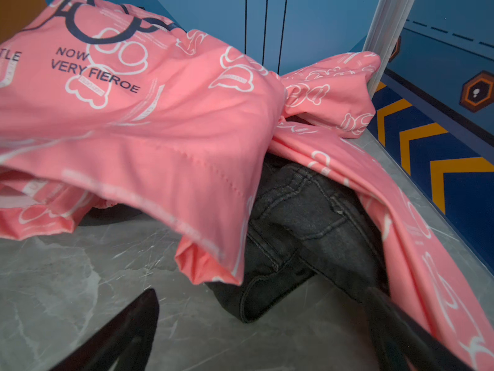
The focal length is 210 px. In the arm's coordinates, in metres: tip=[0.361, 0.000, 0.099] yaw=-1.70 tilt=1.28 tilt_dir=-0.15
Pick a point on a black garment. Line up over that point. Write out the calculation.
Black garment: at (308, 225)
Going straight down, the gripper lands at: (252, 344)
Error right in the picture ≈ 0.028 m
Error up in the picture ≈ 0.036 m
Picture right, in the arm's axes = (cos(yaw), sin(yaw)) = (cos(-1.70), sin(-1.70)) = (-0.129, -0.992)
Picture up, in the arm's axes = (-sin(yaw), cos(yaw)) = (0.992, -0.129)
Move = error right · picture right + error up · picture up = 0.028 · (-0.129, -0.992) + 0.036 · (0.992, -0.129) = (0.032, -0.032) m
Goal = tip + move = (0.361, 0.000) + (0.032, -0.032) = (0.393, -0.032) m
Length of the move = √(0.032² + (-0.032)²) = 0.045 m
Lined up before the move (within 0.02 m)? 0.045 ≥ 0.02, so no
